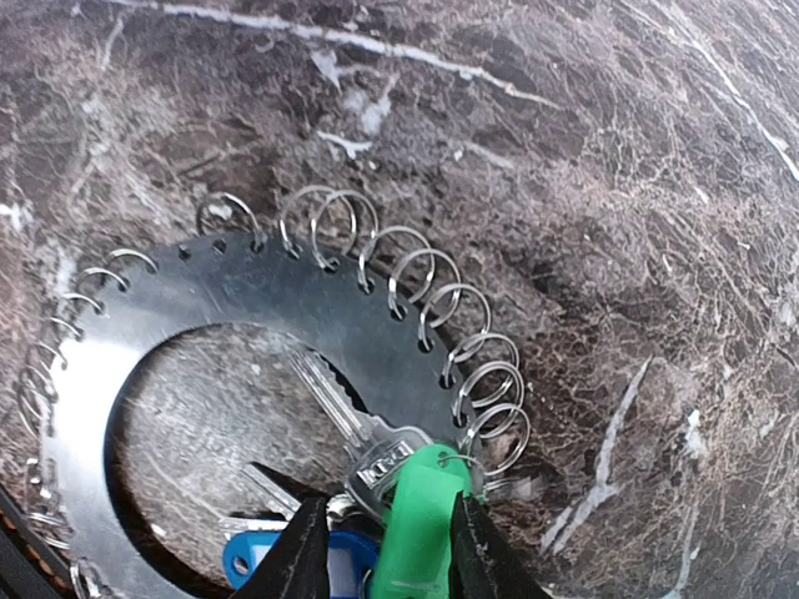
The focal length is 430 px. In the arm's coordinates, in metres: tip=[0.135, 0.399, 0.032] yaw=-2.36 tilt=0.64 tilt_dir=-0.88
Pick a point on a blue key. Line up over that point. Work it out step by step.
Blue key: pixel (353, 552)
Where the gripper would land: (389, 518)
Error right in the image: about -0.009 m
Error up in the image: about -0.012 m
Image right, in the arm's axes = (cos(yaw), sin(yaw)) = (cos(-2.36), sin(-2.36)) = (-0.710, -0.704)
Image up, in the arm's axes = (-sin(yaw), cos(yaw)) = (0.704, -0.710)
Move = error right * image right + error up * image up = -0.009 * (-0.710, -0.704) + (-0.012) * (0.704, -0.710) = (-0.002, 0.015) m
New position = tip + move = (0.135, 0.399) + (-0.002, 0.015) = (0.133, 0.414) m
Length of the move = sqrt((-0.002)^2 + 0.015^2) = 0.015 m
Already lined up (within 0.02 m)? 0.015 < 0.02, so yes
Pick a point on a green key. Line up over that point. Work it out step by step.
Green key: pixel (412, 570)
Where the gripper would land: (389, 518)
Error right in the image: about 0.004 m
Error up in the image: about -0.011 m
Image right, in the arm's axes = (cos(yaw), sin(yaw)) = (cos(-2.36), sin(-2.36)) = (-0.710, -0.704)
Image up, in the arm's axes = (-sin(yaw), cos(yaw)) = (0.704, -0.710)
Move = error right * image right + error up * image up = 0.004 * (-0.710, -0.704) + (-0.011) * (0.704, -0.710) = (-0.011, 0.005) m
New position = tip + move = (0.135, 0.399) + (-0.011, 0.005) = (0.124, 0.404) m
Length of the move = sqrt((-0.011)^2 + 0.005^2) = 0.012 m
Already lined up (within 0.02 m)? 0.012 < 0.02, so yes
